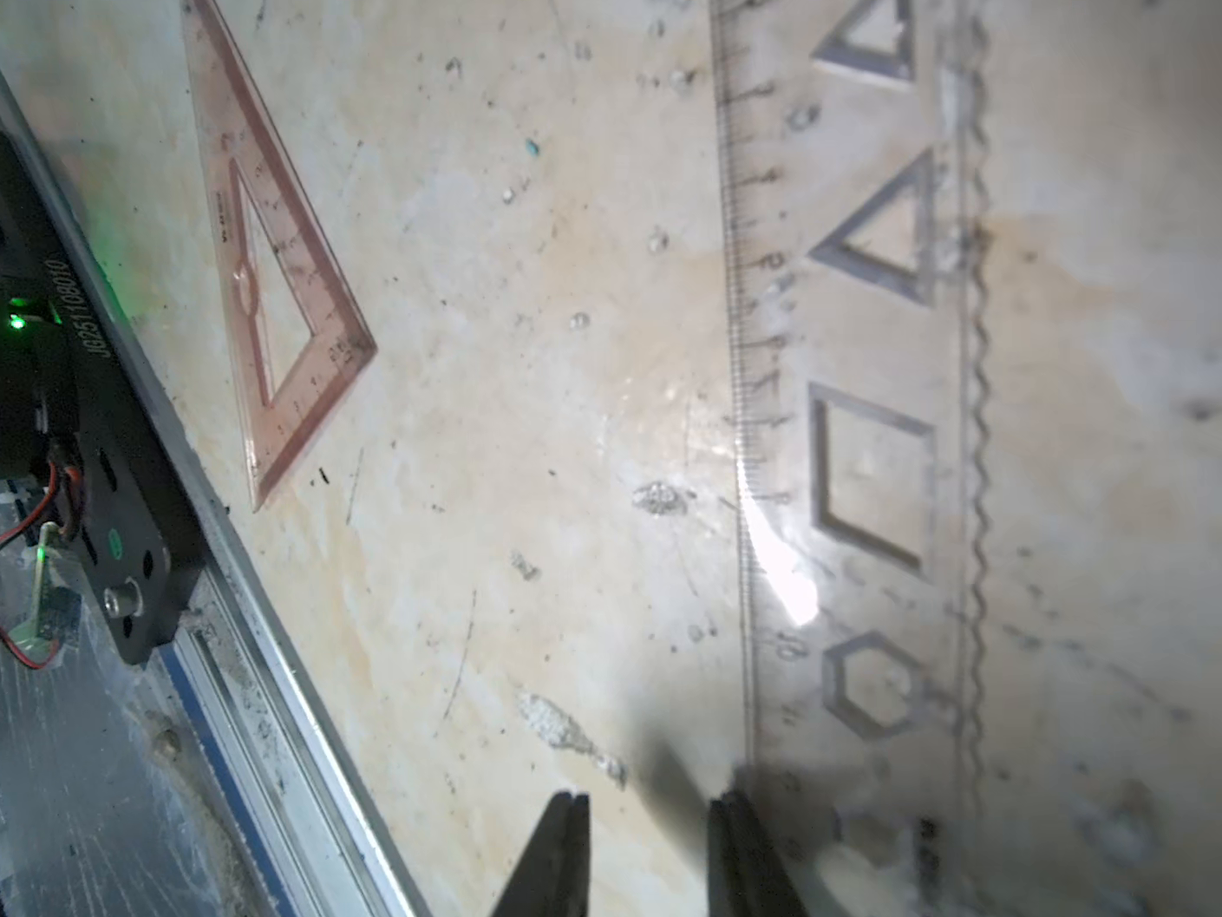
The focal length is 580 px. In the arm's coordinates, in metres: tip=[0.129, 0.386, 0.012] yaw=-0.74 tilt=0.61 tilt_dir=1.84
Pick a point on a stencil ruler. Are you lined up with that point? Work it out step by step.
Stencil ruler: pixel (842, 71)
Where the gripper would land, going straight down: (663, 800)
Offset right in the picture ≈ 0.025 m
Offset up in the picture ≈ 0.101 m
Picture right, in the arm's axes = (cos(yaw), sin(yaw)) = (cos(-0.74), sin(-0.74)) = (0.738, -0.674)
Picture up, in the arm's axes = (-sin(yaw), cos(yaw)) = (0.674, 0.738)
Move = offset right · picture right + offset up · picture up = 0.025 · (0.738, -0.674) + 0.101 · (0.674, 0.738) = (0.087, 0.058) m
Goal = tip + move = (0.129, 0.386) + (0.087, 0.058) = (0.216, 0.444) m
Length of the move = √(0.087² + 0.058²) = 0.105 m
Lined up (within 0.02 m)? 0.105 ≥ 0.02, so no
